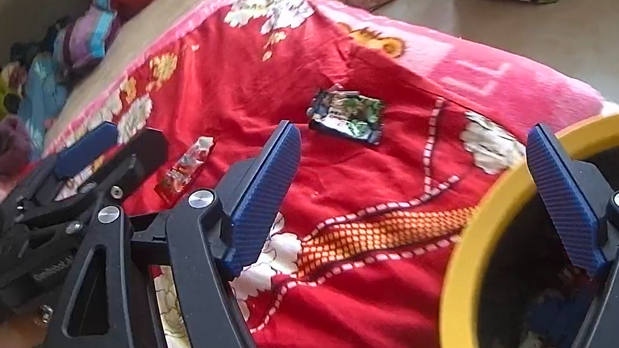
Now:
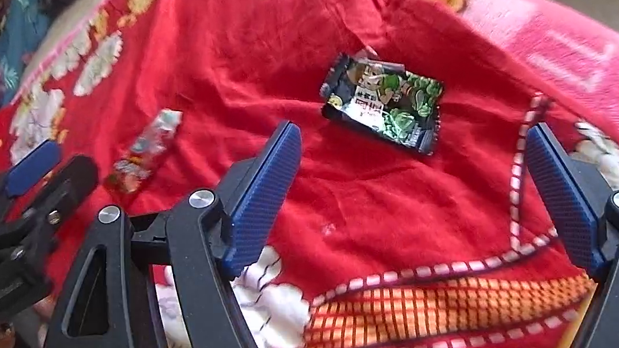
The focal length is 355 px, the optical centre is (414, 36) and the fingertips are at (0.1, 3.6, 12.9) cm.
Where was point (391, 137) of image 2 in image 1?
[352, 135]
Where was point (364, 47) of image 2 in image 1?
[334, 84]
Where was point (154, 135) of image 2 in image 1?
[194, 153]
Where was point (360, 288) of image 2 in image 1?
[332, 224]
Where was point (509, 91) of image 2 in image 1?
[424, 100]
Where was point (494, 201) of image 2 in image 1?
[416, 166]
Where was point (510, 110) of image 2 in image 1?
[424, 110]
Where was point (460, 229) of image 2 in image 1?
[394, 184]
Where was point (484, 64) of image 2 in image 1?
[407, 85]
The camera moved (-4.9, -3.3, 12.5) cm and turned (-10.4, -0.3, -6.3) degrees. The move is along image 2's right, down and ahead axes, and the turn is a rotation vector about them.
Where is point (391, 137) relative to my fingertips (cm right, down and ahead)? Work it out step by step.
In image 1: (352, 135)
Lens distortion: small
Without the rotation = (352, 135) rotated by (10.4, 0.3, 6.3) degrees = (349, 61)
Shift in y = 61 - 137 = -76 px
Pixels from centre = 61 - 36 = 25 px
Depth = (focal length · move down - pixels from centre · move ahead) / shift = (355 · (-3.3) - 25 · 12.5) / (-76) = (-1171.5 - 312.5) / (-76) = -1484 / (-76) = 19.5 cm
Right of the camera ≈ -1.3 cm
Down from the camera ≈ 5.7 cm
From the fingertips = (right, down, depth) - fingertips = (-1.3, 5.7, 19.5) - (0.1, 3.6, 12.9) = (-1.4, 2.1, 6.6) cm
If I closed now, would that point be between the fingertips? no
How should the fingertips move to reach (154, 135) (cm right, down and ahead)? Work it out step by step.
In image 1: (194, 153)
Lens distortion: large, but it has little effect on this depth
Without the rotation = (194, 153) rotated by (10.4, 0.3, 6.3) degrees = (197, 61)
Shift in y = 61 - 135 = -74 px
Pixels from centre = 61 - 36 = 25 px
Depth = (focal length · move down - pixels from centre · move ahead) / shift = (355 · (-3.3) - 25 · 12.5) / (-74) = (-1171.5 - 312.5) / (-74) = -1484 / (-74) = 20.1 cm
Right of the camera ≈ -19.1 cm
Down from the camera ≈ 7.2 cm
From the fingertips = (right, down, depth) - fingertips = (-19.1, 7.2, 20.1) - (0.1, 3.6, 12.9) = (-19.2, 3.6, 7.2) cm
If I closed now, would that point be between the fingertips? no
